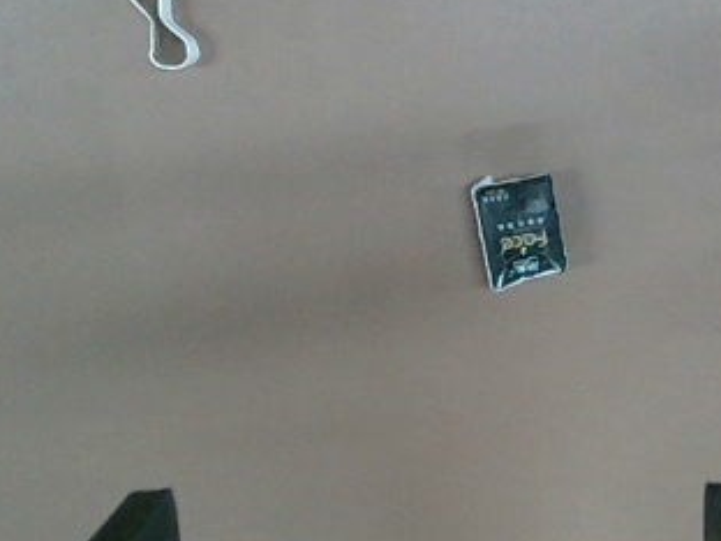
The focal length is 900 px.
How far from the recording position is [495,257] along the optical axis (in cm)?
60.8

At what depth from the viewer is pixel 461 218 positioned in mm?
636

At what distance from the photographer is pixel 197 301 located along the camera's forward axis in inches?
26.91

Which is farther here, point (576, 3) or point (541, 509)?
point (541, 509)

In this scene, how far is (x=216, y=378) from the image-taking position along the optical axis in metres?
0.700

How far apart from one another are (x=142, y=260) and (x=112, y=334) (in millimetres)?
63

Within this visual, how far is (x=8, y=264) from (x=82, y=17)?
7.47 inches

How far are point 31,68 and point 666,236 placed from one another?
0.461m

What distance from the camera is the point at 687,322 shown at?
63.3cm

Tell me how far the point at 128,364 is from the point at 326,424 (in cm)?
15.3

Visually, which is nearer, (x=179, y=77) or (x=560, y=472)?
(x=179, y=77)

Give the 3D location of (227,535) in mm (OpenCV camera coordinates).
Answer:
(-99, 202, 738)

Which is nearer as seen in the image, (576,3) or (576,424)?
(576,3)

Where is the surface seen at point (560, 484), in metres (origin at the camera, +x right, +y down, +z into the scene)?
(0.153, 0.162, 0.685)

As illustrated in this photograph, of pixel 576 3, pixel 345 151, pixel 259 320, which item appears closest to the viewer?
pixel 576 3

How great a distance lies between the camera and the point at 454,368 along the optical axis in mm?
670

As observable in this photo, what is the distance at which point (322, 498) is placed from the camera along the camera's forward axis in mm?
717

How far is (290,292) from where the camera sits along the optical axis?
671 millimetres

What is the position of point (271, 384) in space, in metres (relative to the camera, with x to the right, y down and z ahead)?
(-0.063, 0.083, 0.695)

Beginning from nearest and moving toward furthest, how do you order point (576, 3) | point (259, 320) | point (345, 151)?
1. point (576, 3)
2. point (345, 151)
3. point (259, 320)

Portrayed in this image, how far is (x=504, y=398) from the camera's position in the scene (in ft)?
2.203

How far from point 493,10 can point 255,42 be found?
0.165 metres

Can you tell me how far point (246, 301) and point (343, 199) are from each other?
0.346 ft
